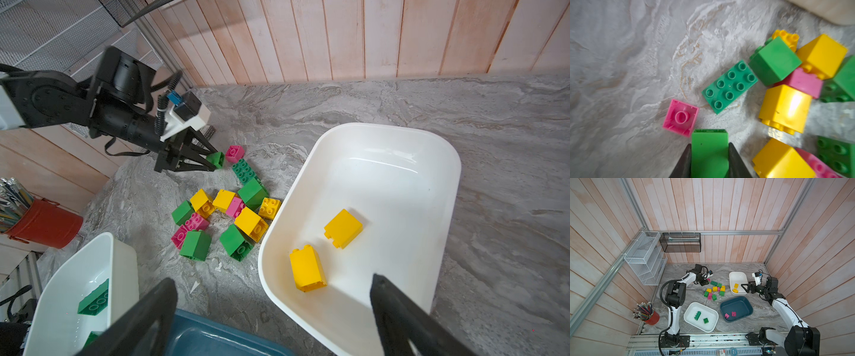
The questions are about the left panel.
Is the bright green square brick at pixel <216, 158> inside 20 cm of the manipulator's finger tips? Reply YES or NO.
NO
